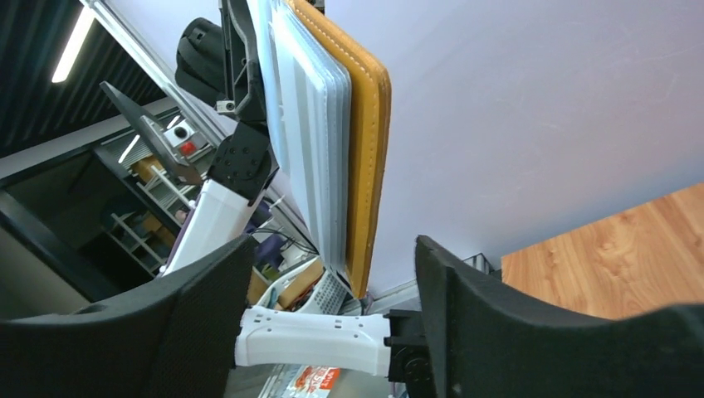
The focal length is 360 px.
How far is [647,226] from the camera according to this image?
0.51 m

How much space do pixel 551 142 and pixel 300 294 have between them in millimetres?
728

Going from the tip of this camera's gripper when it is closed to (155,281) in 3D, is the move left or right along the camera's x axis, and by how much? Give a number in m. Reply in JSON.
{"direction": "left", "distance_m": 0.045}

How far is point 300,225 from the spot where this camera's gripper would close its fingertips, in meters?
0.66

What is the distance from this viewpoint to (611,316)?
440mm

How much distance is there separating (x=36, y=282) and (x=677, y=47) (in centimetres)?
474.7

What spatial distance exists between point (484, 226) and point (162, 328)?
2.244 ft

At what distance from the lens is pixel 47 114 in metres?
3.41

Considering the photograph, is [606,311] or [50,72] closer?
[606,311]

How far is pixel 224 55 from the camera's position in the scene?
0.32m

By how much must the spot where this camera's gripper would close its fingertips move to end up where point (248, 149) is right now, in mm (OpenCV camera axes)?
(-97, -68, 219)

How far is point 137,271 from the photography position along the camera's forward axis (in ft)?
14.08

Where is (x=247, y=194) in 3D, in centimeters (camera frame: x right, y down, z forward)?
(-10.9, -0.3, 38.6)

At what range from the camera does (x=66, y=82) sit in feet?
10.70

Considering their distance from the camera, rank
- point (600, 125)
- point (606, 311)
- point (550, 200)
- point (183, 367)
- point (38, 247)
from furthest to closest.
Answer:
1. point (38, 247)
2. point (550, 200)
3. point (600, 125)
4. point (606, 311)
5. point (183, 367)

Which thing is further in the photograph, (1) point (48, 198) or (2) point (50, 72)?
(1) point (48, 198)

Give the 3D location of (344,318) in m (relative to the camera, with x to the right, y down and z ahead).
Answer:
(-0.006, 0.159, 0.466)

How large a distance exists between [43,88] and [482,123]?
155.09 inches

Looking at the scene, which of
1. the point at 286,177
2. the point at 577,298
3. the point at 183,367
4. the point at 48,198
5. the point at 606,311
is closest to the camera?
the point at 183,367

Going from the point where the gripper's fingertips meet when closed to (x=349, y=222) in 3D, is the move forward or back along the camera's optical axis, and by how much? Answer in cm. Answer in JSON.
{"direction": "back", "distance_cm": 3.6}

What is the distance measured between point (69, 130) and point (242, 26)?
4702 millimetres

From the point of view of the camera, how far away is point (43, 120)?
11.237 ft

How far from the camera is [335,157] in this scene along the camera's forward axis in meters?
0.10

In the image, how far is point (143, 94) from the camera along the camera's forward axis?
424.1 cm

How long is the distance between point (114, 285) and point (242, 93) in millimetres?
4438

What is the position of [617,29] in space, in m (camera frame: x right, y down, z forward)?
(0.364, -0.227, 0.479)
